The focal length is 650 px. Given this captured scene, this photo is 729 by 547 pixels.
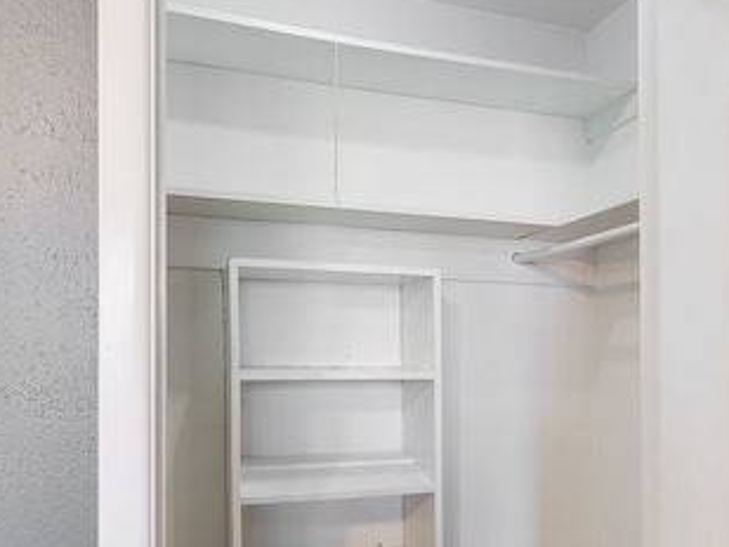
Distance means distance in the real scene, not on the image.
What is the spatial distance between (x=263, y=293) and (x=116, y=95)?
4.19 feet

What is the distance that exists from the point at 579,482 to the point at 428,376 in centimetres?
83

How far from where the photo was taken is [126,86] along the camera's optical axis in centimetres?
83

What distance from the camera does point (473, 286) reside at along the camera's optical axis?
2.24 m

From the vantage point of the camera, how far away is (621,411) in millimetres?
2111

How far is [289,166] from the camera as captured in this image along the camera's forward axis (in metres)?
2.12

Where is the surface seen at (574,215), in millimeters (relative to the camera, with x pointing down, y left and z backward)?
(-204, -775, -2346)

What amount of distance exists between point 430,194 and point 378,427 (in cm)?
80

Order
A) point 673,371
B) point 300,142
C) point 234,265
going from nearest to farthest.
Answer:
point 673,371, point 234,265, point 300,142

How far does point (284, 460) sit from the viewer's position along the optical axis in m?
2.02

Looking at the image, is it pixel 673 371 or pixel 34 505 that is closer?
pixel 34 505

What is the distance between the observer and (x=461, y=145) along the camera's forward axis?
89.1 inches

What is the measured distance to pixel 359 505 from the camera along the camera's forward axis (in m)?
2.04

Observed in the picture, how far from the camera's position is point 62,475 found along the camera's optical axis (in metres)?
0.77

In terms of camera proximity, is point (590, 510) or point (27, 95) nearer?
point (27, 95)

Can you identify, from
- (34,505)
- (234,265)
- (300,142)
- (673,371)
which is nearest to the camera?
(34,505)

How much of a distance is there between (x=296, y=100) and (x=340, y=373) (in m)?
0.88

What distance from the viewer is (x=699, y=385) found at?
2.81 feet

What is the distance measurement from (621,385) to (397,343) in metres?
0.79

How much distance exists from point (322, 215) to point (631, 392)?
1.16 meters

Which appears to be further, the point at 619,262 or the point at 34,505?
the point at 619,262

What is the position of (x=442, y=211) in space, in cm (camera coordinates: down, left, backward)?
(-19, -26, -208)

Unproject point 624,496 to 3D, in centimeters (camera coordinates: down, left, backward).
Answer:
(77, -90, -208)
